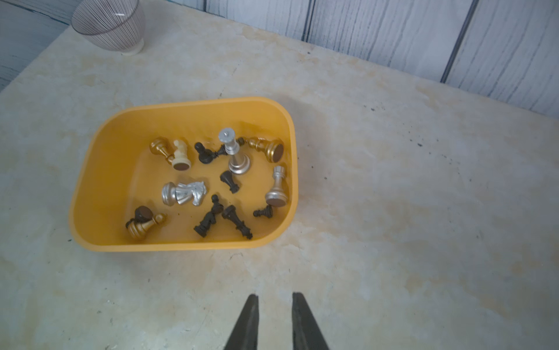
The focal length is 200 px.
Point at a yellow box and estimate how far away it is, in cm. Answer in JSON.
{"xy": [125, 175], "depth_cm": 26.7}
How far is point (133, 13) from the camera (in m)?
0.326
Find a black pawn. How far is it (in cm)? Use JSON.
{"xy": [226, 176], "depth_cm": 26.1}
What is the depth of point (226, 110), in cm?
24.9
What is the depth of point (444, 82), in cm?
30.7
